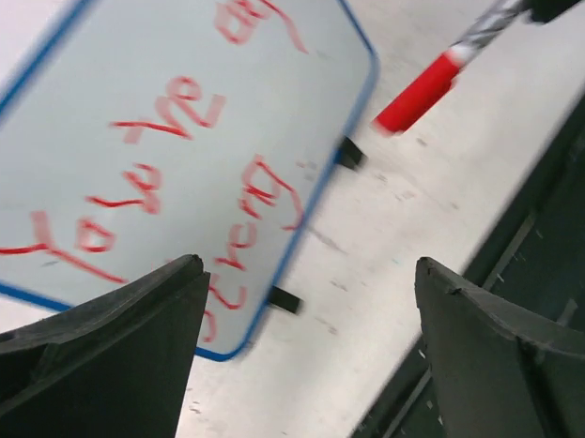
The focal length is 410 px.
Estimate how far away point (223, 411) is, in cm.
31.8
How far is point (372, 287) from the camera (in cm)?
34.9
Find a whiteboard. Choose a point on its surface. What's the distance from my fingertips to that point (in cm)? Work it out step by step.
Where the fingertips would meet: pixel (307, 264), depth ≈ 14.9 cm
Whiteboard: pixel (146, 156), depth ≈ 23.4 cm
Forward = object depth - fingertip depth = 23.4 - 14.9 = 8.5 cm
Right of the fingertips ≈ -9.6 cm
Down from the fingertips ≈ -5.3 cm
Distance = sqrt(forward^2 + right^2 + down^2) = sqrt(8.5^2 + (-9.6)^2 + (-5.3)^2) = 13.9 cm
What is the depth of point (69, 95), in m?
0.201
